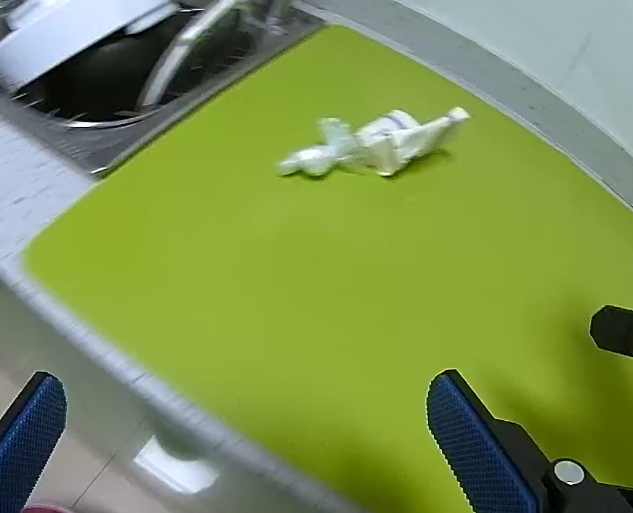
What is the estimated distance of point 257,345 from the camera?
0.242 m

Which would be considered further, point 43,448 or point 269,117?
point 269,117

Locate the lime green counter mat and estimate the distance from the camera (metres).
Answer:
(315, 287), 0.278 metres

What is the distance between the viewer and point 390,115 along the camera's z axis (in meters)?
0.400

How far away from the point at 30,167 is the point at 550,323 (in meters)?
0.416

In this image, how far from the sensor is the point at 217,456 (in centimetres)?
20.6

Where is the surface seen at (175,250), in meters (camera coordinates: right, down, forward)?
(-0.085, -0.004, 0.261)

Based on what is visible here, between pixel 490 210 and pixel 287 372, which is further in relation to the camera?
pixel 490 210

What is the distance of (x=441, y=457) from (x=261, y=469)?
0.106m

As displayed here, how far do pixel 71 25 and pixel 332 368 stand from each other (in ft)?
1.210

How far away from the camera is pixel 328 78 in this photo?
43.9 cm

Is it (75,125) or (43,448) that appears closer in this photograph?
(43,448)

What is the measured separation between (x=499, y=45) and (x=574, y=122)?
5.58 inches

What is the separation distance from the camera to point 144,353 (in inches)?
8.58

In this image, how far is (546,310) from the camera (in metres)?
0.336

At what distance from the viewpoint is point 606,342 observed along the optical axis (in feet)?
0.515

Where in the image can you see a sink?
[97,55]

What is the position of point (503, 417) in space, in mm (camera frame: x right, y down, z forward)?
(127, 105, 264)

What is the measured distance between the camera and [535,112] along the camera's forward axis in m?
0.529
